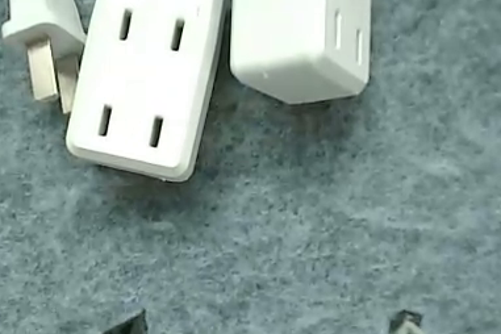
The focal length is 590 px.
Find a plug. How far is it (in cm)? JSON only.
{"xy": [150, 53], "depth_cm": 13.2}
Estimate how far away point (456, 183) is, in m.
0.14
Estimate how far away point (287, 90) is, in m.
0.13
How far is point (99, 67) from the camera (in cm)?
13.4
